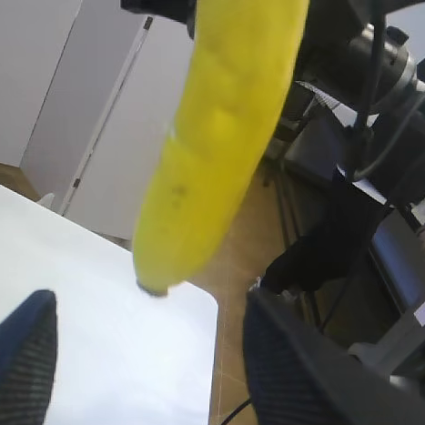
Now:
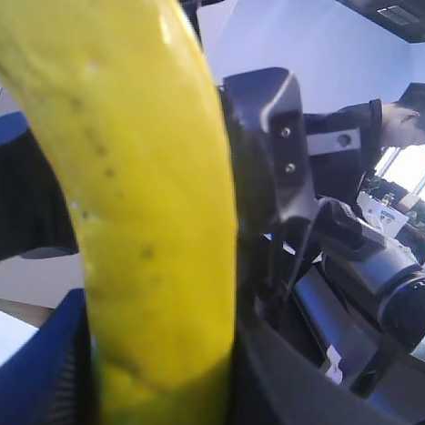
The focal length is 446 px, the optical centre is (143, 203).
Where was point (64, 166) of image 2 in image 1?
moved
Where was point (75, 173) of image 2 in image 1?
moved
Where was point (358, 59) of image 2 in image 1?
out of view
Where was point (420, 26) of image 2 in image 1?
out of view
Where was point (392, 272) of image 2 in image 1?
out of view
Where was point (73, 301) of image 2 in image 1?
on the gripper
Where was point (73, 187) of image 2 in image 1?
moved
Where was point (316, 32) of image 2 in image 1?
out of view
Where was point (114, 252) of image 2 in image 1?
moved
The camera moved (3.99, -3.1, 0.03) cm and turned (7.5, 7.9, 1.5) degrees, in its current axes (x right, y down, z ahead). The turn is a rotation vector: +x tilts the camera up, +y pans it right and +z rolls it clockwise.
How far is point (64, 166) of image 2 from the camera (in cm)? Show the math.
Match in image 1: it moved, so can't triangulate
Depth by eye: about 7.7 cm
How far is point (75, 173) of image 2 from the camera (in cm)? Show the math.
Match in image 1: it moved, so can't triangulate
Depth by eye: about 7.6 cm
